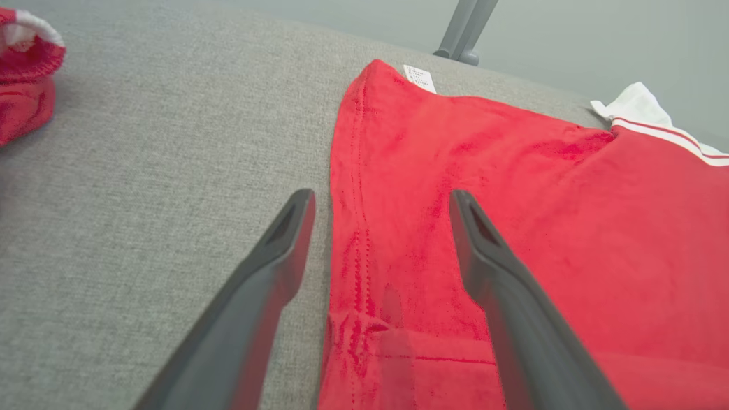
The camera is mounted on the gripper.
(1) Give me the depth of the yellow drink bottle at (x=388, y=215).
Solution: This photo doesn't show any yellow drink bottle.
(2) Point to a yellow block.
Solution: This image doesn't seem to have a yellow block in it.
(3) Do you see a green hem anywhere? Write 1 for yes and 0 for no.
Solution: 0
